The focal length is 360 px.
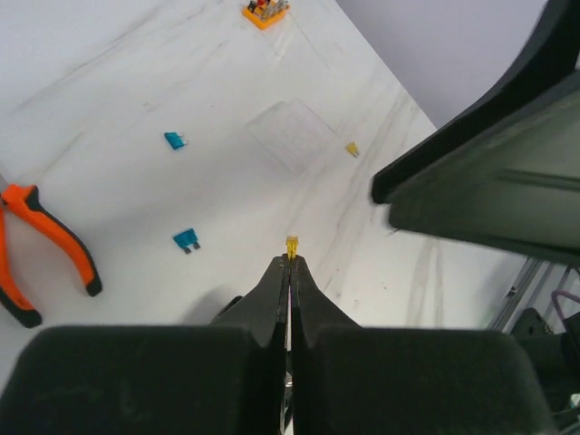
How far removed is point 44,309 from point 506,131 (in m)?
0.276

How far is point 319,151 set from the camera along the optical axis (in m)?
0.448

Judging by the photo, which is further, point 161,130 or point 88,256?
point 161,130

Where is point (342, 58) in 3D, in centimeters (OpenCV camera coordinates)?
(8.7, -27.0, 59.3)

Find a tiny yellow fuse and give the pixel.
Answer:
(292,244)

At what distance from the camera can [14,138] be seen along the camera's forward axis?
0.911ft

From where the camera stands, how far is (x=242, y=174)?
0.370 m

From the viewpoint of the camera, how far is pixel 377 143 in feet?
1.709

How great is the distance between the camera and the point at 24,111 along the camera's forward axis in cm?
29.2

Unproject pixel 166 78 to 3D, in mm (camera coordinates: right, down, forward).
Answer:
(-135, -153, 383)

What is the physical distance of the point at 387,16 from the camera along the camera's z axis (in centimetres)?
67.0

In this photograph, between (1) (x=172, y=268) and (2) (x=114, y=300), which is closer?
(2) (x=114, y=300)

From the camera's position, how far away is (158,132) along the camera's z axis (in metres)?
0.345

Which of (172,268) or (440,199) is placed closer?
(440,199)

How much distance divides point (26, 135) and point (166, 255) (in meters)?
0.147

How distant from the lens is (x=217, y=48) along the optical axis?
0.449 metres

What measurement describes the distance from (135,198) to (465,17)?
0.601 m

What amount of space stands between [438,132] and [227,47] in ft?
1.256
